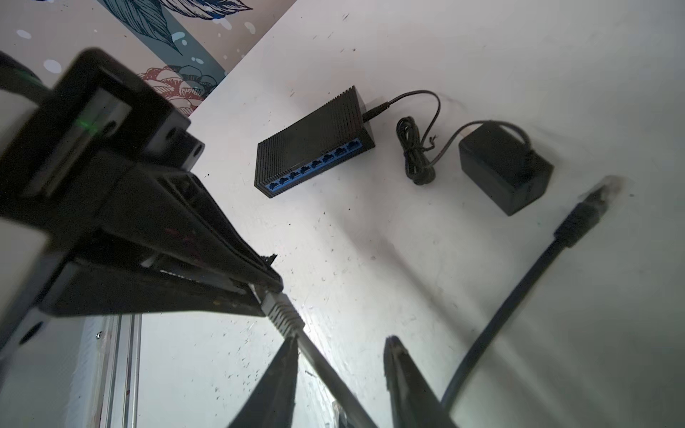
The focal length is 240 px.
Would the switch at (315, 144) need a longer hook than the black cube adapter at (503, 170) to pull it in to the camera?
yes

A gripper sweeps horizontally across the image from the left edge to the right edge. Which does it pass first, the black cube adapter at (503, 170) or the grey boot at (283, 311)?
the grey boot

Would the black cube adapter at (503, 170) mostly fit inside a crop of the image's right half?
yes

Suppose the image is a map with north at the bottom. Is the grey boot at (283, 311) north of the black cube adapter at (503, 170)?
yes

